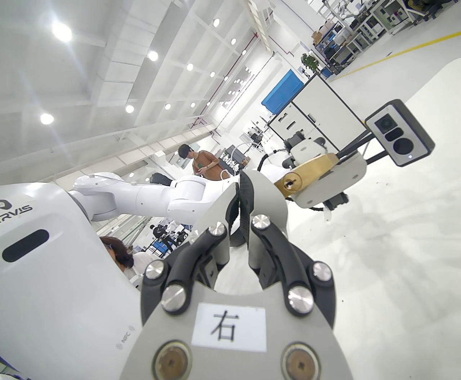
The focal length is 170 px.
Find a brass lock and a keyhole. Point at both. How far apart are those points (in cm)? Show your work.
Brass lock: at (306, 173), depth ≈ 12.0 cm
Keyhole: at (288, 184), depth ≈ 12.9 cm
Difference in the image plane ≈ 1.3 cm
Depth difference = 12.9 - 12.0 = 0.9 cm
Distance = √(difference in the image plane² + depth difference²) = √(1.3² + 0.9²) = 1.6 cm
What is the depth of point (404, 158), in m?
0.166
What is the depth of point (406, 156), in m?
0.164
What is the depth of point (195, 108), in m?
6.137
